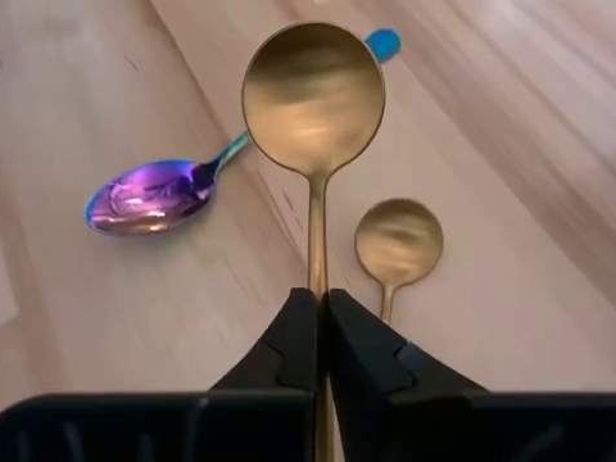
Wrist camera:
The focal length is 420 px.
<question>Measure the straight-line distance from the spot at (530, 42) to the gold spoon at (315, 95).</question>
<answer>approx 0.205 m</answer>
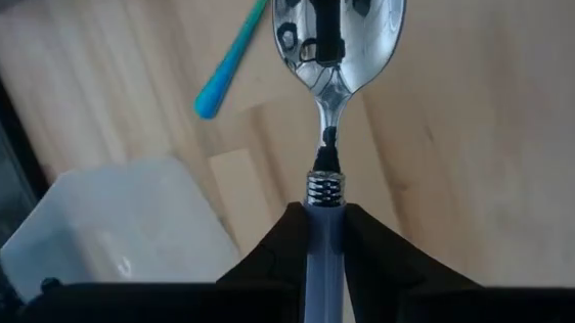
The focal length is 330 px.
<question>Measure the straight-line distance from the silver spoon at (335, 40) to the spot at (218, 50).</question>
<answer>approx 0.160 m</answer>
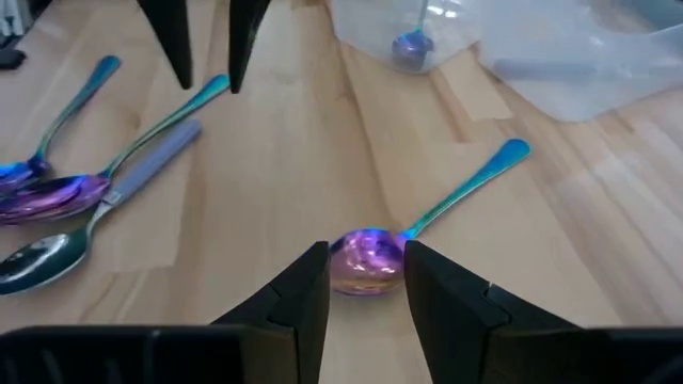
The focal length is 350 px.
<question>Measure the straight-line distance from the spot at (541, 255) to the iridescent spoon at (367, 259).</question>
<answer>approx 0.122 m</answer>
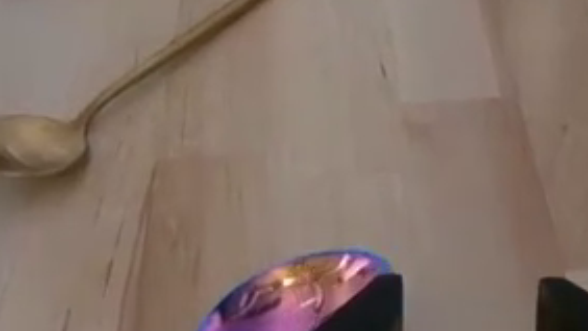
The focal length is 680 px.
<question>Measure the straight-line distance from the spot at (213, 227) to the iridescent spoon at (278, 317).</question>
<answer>approx 0.059 m</answer>
